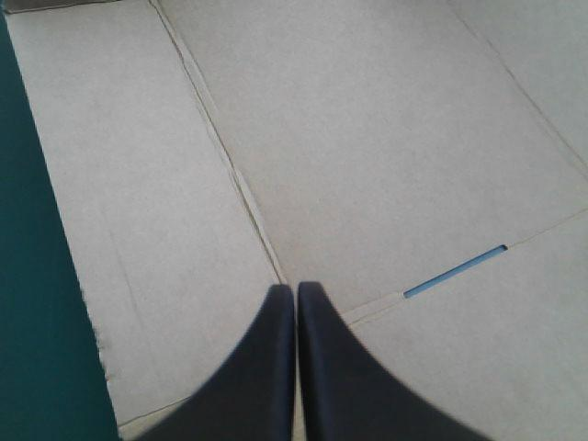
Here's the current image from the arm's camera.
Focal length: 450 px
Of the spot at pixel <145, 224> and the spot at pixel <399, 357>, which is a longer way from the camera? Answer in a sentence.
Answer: It's the spot at pixel <145, 224>.
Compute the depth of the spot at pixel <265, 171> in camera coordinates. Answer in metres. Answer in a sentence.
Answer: It's about 0.271 metres away.
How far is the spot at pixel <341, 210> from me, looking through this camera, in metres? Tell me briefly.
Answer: Depth: 0.257 metres.
